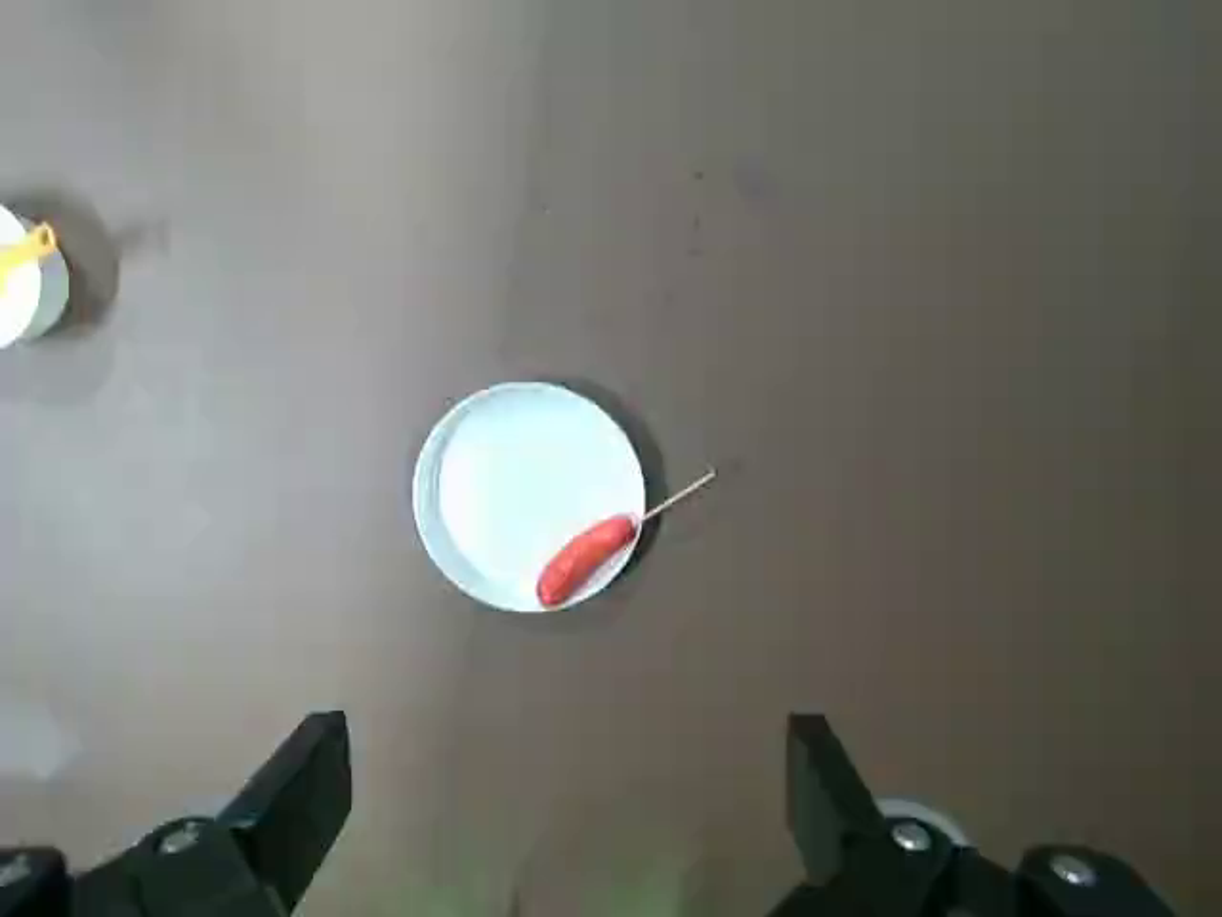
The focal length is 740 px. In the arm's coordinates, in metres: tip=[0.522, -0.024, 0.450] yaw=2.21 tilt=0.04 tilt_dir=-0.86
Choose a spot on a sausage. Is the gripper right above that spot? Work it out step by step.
Sausage: pixel (608, 535)
Going straight down, the gripper lands at: (625, 467)
Error right in the image ≈ -0.013 m
Error up in the image ≈ -0.051 m
Image right, in the arm's axes = (cos(yaw), sin(yaw)) = (cos(2.21), sin(2.21)) = (-0.597, 0.803)
Image up, in the arm's axes = (-sin(yaw), cos(yaw)) = (-0.803, -0.597)
Move = error right × image right + error up × image up = -0.013 × (-0.597, 0.803) + (-0.051) × (-0.803, -0.597) = (0.049, 0.020) m
Goal = tip + move = (0.522, -0.024) + (0.049, 0.020) = (0.571, -0.004) m
Distance to move = √(0.049² + 0.020²) = 0.053 m
Lined up (within 0.02 m)? 0.053 ≥ 0.02, so no
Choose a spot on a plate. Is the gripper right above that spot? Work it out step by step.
Plate: pixel (527, 463)
Going straight down, the gripper lands at: (625, 467)
Error right in the image ≈ -0.078 m
Error up in the image ≈ 0.002 m
Image right, in the arm's axes = (cos(yaw), sin(yaw)) = (cos(2.21), sin(2.21)) = (-0.597, 0.803)
Image up, in the arm's axes = (-sin(yaw), cos(yaw)) = (-0.803, -0.597)
Move = error right × image right + error up × image up = -0.078 × (-0.597, 0.803) + 0.002 × (-0.803, -0.597) = (0.045, -0.064) m
Goal = tip + move = (0.522, -0.024) + (0.045, -0.064) = (0.567, -0.088) m
Distance to move = √(0.045² + (-0.064)²) = 0.078 m
Lined up (within 0.02 m)? 0.078 ≥ 0.02, so no
